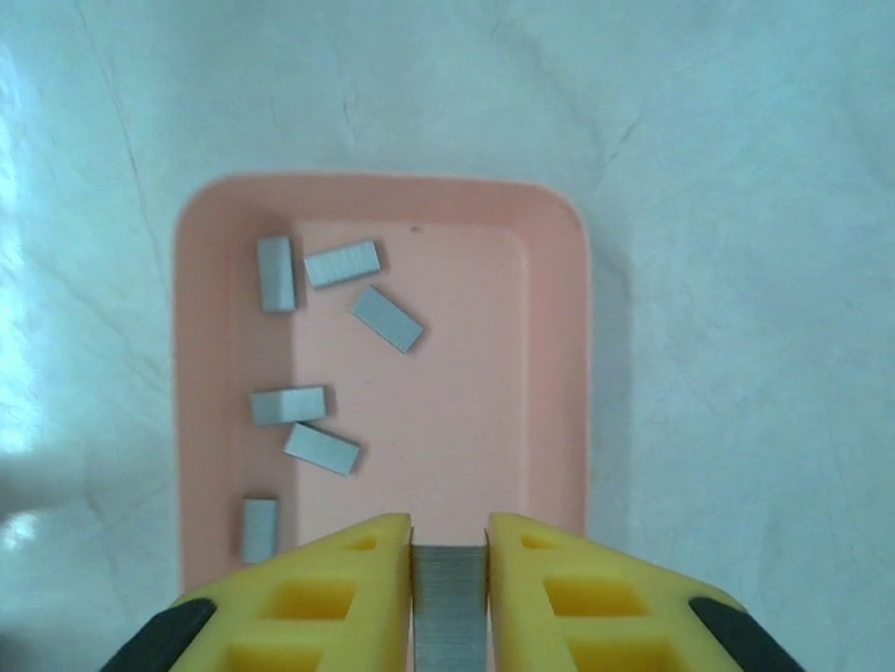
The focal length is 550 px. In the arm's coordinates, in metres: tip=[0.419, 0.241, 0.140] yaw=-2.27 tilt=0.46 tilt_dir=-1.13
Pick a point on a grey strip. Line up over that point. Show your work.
Grey strip: at (449, 573)
Spot straight below the gripper: (449, 545)
Gap right in the image ≈ -0.003 m
Gap up in the image ≈ 0.000 m
Image right, in the arm's axes = (cos(yaw), sin(yaw)) = (cos(-2.27), sin(-2.27)) = (-0.644, -0.765)
Image up, in the arm's axes = (-sin(yaw), cos(yaw)) = (0.765, -0.644)
Move = gap right × image right + gap up × image up = -0.003 × (-0.644, -0.765) + 0.000 × (0.765, -0.644) = (0.002, 0.002) m
Goal = tip + move = (0.419, 0.241) + (0.002, 0.002) = (0.421, 0.243) m
Length of the move = √(0.002² + 0.002²) = 0.003 m
Already lined up (within 0.02 m)? 0.003 < 0.02, so yes
